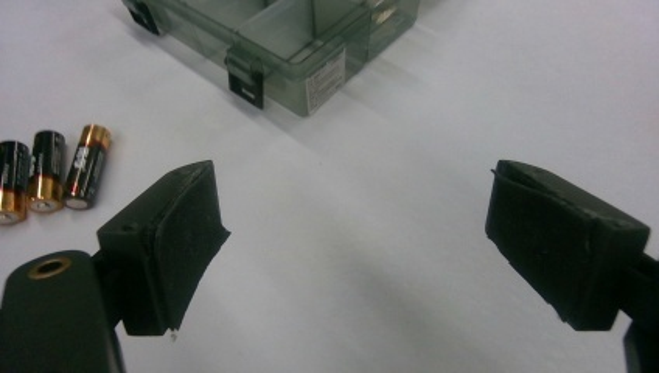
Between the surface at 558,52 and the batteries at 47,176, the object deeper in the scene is the surface at 558,52.
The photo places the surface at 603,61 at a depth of twenty-two centimetres.
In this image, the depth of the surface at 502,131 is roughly twenty centimetres.
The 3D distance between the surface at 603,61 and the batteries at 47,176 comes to thirty-four centimetres.
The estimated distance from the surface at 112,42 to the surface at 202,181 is twenty-four centimetres.
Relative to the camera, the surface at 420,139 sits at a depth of twenty centimetres.
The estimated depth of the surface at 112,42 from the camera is twenty-five centimetres.
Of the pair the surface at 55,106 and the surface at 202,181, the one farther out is the surface at 55,106.
